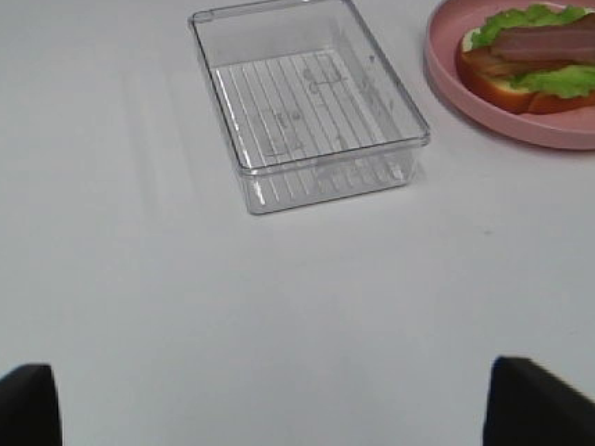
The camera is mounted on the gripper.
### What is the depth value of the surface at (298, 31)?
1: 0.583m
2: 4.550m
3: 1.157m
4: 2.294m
1: 0.583m

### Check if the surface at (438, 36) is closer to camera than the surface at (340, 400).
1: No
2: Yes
1: No

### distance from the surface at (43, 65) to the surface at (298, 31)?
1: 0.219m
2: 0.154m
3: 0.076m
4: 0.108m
1: 0.219m

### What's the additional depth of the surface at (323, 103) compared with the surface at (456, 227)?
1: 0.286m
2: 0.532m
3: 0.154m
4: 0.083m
4: 0.083m

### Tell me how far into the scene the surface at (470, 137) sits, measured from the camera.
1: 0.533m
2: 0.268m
1: 0.533m

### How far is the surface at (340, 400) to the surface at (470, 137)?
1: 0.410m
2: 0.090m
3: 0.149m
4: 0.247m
4: 0.247m

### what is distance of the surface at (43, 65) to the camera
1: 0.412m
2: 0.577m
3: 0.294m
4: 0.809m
2: 0.577m

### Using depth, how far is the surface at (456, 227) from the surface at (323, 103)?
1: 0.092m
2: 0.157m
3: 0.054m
2: 0.157m

